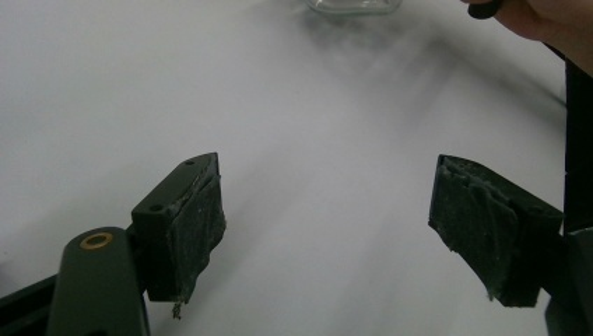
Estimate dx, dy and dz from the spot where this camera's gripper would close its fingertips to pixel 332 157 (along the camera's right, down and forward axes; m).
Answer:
(0.011, -0.008, 0.069)

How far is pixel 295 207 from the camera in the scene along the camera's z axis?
0.156m

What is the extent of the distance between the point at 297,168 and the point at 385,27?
7.20 inches

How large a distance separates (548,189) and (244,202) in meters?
0.253

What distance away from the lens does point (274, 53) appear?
0.204 meters

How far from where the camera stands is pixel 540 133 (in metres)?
0.284

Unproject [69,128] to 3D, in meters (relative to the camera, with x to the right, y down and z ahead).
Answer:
(-0.101, -0.018, 0.134)

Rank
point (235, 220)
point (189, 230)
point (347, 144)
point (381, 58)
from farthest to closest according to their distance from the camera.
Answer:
point (381, 58)
point (347, 144)
point (235, 220)
point (189, 230)

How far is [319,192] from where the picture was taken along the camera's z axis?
0.166m

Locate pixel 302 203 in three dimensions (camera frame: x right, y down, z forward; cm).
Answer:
(0.3, 1.8, 15.8)

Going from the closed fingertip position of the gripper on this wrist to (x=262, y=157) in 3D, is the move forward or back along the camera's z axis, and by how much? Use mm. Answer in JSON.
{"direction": "forward", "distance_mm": 51}

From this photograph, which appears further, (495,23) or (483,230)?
(495,23)

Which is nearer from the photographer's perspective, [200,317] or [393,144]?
[200,317]

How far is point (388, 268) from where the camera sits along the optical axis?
0.521 ft

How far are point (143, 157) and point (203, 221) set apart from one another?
3.03 inches

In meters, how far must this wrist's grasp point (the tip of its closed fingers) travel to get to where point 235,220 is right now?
0.054

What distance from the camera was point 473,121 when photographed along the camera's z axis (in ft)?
0.830

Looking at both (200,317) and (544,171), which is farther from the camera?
(544,171)

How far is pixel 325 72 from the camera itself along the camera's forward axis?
21.4cm

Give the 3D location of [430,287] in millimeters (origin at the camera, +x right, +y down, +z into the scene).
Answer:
(72, 64, 163)

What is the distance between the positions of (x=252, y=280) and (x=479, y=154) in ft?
0.653

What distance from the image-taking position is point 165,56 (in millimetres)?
171

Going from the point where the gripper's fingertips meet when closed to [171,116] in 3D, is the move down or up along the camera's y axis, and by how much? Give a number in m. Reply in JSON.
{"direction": "up", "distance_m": 0.028}

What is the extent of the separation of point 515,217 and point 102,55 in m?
0.188

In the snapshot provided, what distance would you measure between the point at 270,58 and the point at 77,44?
106 millimetres

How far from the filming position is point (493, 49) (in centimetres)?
33.3

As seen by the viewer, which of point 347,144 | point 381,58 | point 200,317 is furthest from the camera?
point 381,58
